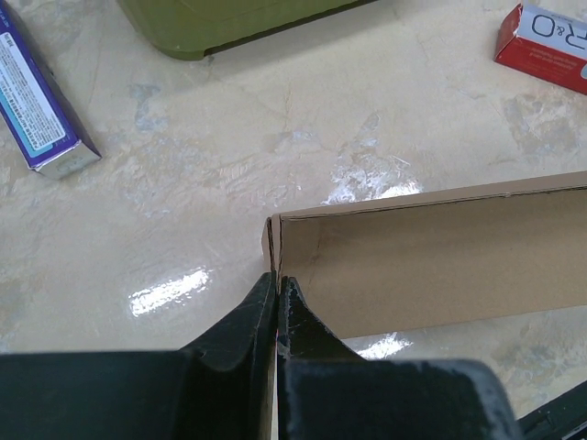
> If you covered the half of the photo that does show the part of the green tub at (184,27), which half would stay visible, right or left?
Right.
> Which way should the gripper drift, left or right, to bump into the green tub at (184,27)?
Left.
